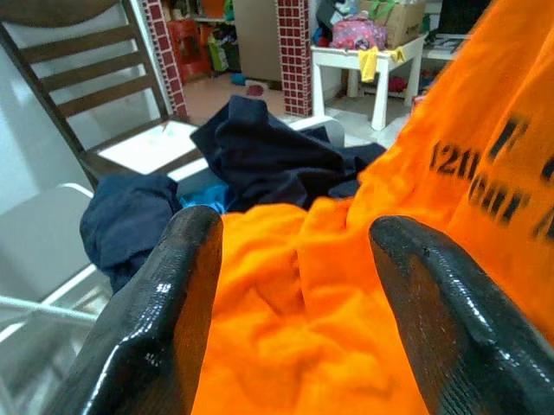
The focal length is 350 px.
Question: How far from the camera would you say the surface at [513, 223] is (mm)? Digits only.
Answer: 205

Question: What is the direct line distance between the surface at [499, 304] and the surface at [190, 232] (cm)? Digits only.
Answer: 6.3

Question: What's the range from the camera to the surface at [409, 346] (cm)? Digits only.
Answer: 8.2

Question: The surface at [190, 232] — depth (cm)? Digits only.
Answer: 8.1

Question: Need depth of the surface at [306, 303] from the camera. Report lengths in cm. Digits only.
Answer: 24.5

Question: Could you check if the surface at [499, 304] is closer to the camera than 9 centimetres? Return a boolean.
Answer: true

